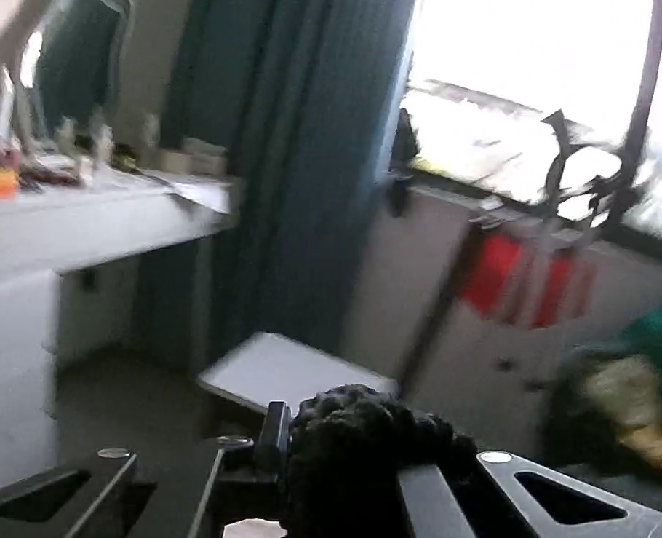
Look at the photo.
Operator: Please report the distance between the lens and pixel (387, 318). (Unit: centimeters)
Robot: ~201.1 centimeters
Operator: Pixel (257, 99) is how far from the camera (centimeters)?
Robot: ~191.7 centimeters
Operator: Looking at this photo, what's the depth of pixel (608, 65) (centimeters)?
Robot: ~178.3 centimeters
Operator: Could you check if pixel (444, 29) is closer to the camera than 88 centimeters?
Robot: Nope
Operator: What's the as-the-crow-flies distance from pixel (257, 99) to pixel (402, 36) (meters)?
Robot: ~0.569 meters
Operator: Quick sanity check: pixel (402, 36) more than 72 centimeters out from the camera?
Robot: Yep
